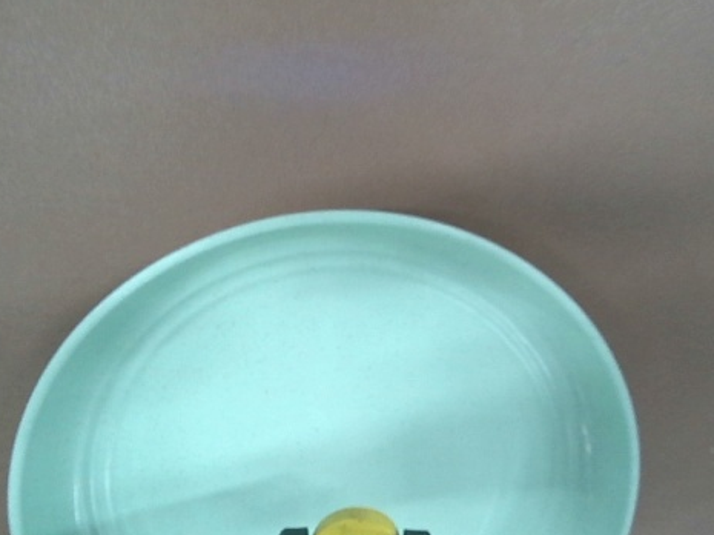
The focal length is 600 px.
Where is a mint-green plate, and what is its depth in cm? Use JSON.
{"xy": [307, 365], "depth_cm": 19.3}
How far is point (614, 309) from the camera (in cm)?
20.8
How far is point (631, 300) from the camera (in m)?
0.208
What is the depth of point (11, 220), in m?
0.169
